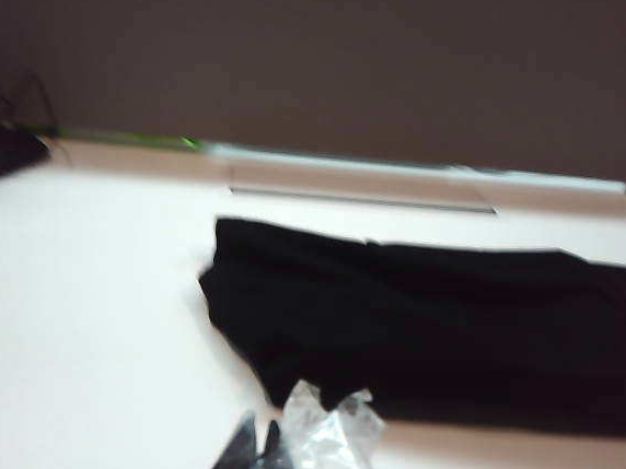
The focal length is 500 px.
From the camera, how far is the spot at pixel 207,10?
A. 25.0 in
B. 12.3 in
A
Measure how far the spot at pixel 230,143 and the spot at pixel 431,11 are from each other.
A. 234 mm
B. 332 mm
B
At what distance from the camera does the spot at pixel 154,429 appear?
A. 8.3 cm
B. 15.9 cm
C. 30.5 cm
C
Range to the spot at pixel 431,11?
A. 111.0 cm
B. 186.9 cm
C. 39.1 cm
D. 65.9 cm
D
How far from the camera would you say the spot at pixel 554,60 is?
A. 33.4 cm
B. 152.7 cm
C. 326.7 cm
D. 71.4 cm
D
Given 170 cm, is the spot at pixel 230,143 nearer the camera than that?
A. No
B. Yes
B
